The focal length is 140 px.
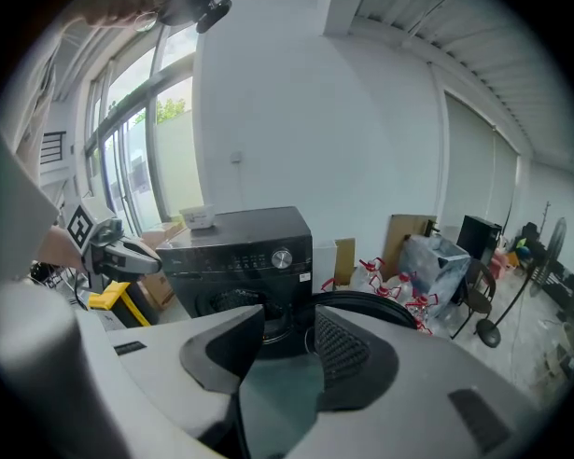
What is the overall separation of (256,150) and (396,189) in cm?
126.7

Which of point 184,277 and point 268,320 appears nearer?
point 184,277

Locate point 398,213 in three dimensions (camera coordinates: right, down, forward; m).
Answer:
(1.067, -0.166, 1.145)

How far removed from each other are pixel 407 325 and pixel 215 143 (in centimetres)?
158.2

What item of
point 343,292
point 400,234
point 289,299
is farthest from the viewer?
point 400,234

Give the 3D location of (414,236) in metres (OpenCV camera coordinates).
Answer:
(1.280, 0.059, 1.119)

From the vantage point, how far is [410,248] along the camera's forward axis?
1.10 m

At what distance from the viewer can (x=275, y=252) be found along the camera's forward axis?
1.410 ft

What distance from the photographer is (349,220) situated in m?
1.21

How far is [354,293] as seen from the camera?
0.39 m

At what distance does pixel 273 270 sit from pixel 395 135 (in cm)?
143.5

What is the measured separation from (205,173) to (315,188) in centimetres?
96.6

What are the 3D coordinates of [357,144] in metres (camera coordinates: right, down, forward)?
(0.567, -0.694, 0.971)

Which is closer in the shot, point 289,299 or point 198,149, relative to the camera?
point 289,299

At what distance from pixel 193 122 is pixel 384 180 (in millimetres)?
1740

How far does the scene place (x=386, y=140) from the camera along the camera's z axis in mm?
932

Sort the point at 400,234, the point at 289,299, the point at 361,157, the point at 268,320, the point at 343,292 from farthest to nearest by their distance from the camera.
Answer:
1. the point at 400,234
2. the point at 361,157
3. the point at 268,320
4. the point at 289,299
5. the point at 343,292

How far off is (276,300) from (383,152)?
134.7 centimetres

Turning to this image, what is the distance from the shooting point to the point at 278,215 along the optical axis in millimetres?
704

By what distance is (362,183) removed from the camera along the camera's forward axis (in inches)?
42.58

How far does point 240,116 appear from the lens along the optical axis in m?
0.94

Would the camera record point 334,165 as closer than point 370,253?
Yes

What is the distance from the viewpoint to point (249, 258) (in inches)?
17.07
